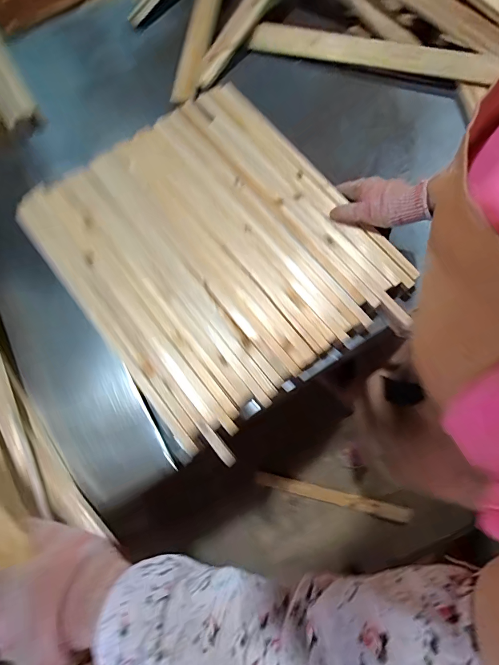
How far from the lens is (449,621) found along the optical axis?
0.160m

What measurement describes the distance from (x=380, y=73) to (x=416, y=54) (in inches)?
2.43

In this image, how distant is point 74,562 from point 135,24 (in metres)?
0.901

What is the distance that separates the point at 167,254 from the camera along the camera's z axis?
551 mm

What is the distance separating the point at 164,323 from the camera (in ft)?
1.694

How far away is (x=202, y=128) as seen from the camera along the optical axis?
0.611 metres

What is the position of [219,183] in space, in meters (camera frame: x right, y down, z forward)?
(-0.049, -0.245, 0.582)

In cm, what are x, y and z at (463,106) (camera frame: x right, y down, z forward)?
(39.2, -41.5, 64.8)

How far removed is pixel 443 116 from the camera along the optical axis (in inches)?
24.86

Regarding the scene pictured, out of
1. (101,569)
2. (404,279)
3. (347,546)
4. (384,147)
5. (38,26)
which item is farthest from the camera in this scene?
(347,546)

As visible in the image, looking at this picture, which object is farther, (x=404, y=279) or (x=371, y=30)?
(x=371, y=30)

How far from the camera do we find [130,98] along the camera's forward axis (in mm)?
843

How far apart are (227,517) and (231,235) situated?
912mm

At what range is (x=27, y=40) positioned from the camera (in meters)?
0.737

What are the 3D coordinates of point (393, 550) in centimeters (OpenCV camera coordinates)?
(42.1, 63.4, 103.6)

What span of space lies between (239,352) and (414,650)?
0.380 meters

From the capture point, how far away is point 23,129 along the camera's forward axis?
2.228 ft

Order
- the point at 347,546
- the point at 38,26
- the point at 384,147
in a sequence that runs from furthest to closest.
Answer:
the point at 347,546, the point at 38,26, the point at 384,147

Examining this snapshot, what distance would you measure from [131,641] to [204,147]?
63.5 cm

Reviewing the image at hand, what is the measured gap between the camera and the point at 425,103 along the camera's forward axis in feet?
2.114

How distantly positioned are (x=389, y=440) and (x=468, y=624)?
0.482m

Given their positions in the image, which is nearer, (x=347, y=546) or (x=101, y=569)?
(x=101, y=569)

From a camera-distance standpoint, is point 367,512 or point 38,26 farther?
point 367,512
